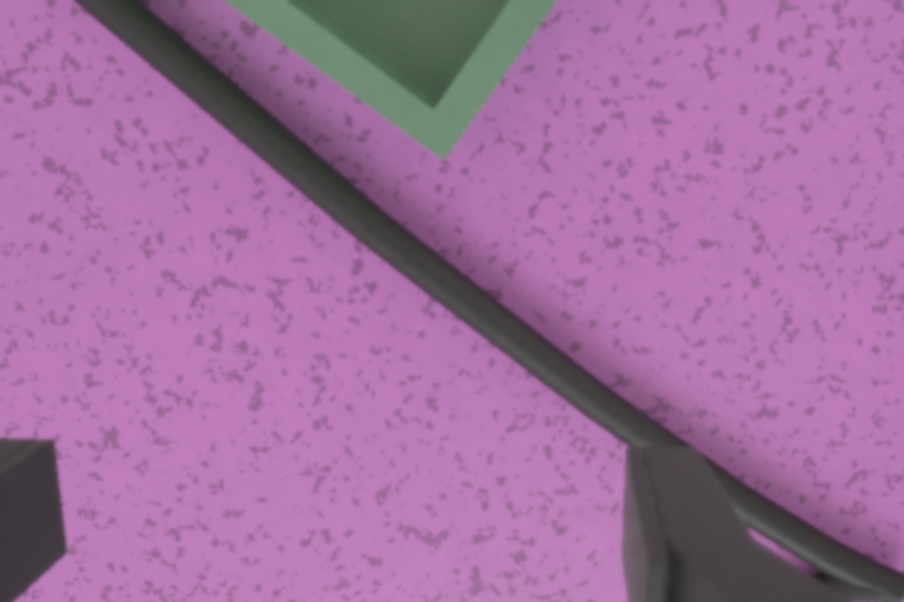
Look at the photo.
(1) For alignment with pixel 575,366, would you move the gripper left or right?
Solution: right
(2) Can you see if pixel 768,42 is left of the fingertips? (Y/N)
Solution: N
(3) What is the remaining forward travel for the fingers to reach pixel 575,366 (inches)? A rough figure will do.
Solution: 2 inches
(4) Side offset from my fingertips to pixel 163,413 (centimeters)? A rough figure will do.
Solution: left 5 centimeters
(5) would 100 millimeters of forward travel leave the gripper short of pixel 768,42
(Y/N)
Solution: N
